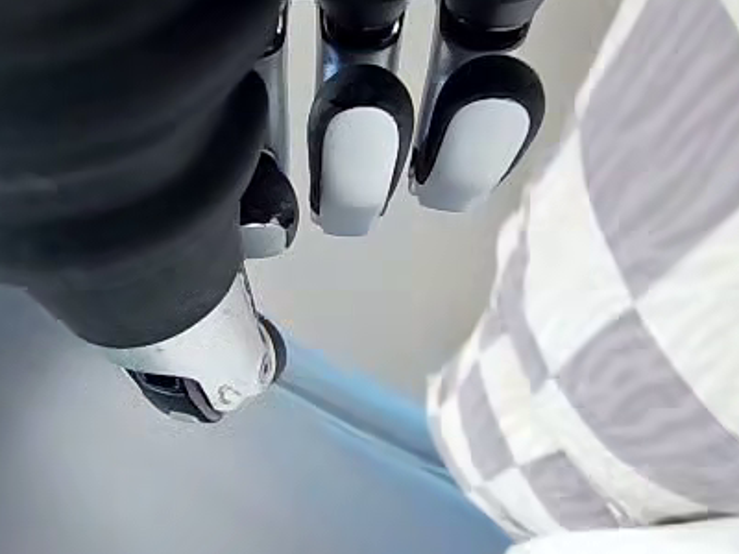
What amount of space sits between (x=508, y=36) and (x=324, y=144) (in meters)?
0.041

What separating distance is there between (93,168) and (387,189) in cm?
8.6

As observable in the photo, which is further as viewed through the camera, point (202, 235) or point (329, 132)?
point (329, 132)

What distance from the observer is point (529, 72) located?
0.116m

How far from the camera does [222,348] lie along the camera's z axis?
114 mm

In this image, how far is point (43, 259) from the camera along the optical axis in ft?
0.212

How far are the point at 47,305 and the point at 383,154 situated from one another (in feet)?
0.253

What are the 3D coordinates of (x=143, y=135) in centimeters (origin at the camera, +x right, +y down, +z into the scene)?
(-2.5, -1.5, 5.8)

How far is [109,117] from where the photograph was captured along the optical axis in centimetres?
5.3

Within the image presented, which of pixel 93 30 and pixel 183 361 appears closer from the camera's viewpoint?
pixel 93 30

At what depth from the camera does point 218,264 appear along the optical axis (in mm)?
89

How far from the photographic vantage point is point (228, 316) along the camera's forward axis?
109 millimetres

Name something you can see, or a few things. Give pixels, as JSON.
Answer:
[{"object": "checked blanket", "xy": [701, 242]}]

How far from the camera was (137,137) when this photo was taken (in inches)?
2.26

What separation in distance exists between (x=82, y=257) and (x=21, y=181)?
12 millimetres

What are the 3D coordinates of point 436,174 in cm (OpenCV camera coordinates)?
(1.5, -2.4, 13.5)

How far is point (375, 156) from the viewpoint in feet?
0.416

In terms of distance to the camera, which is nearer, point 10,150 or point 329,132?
point 10,150
